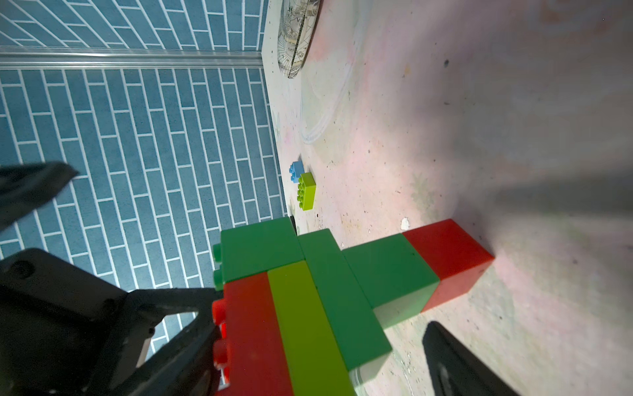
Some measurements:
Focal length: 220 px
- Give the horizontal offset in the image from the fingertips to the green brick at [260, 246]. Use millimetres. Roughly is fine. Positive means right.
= -30
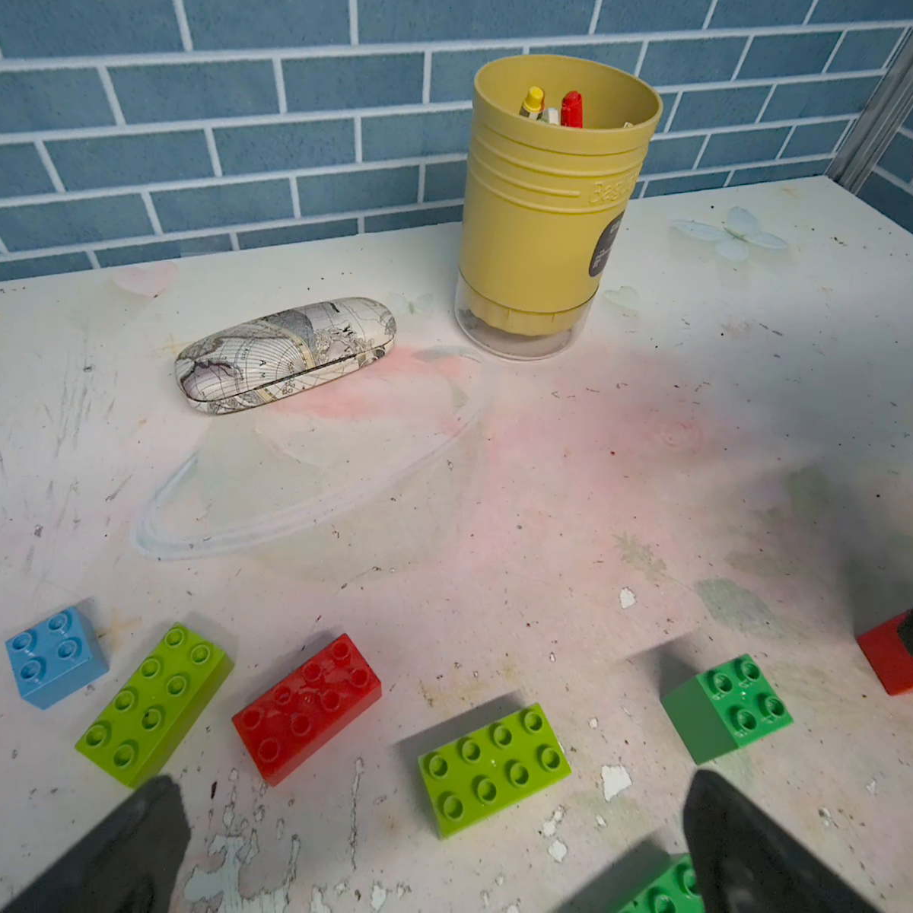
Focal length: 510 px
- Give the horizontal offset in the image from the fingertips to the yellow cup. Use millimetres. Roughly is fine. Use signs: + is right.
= 70
